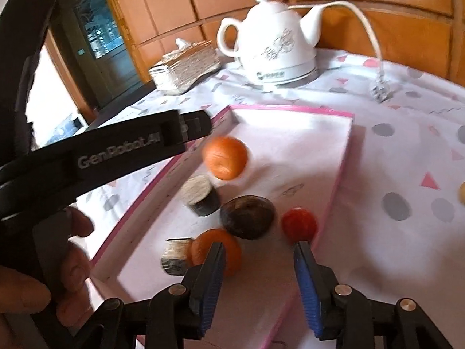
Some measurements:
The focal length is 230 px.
Would turning the camera to the left make the patterned cloth @ (401,236) drift toward the edge of the frame?
yes

Would cropping away the right half of this picture keep the part of the patterned cloth @ (401,236) in view?
no

